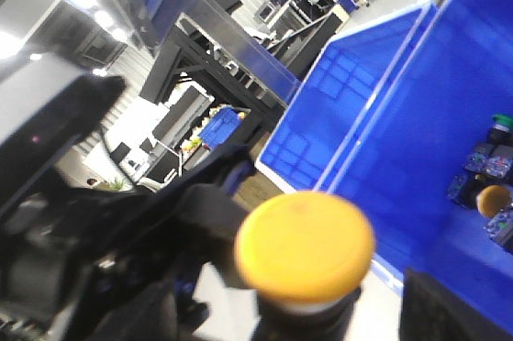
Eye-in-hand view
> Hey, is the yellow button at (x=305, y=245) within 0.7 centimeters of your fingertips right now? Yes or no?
No
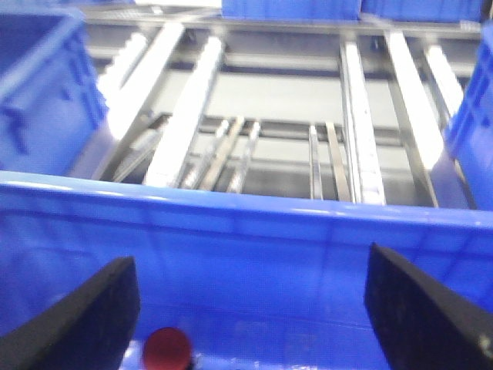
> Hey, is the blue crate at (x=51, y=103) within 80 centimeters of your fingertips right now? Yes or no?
Yes
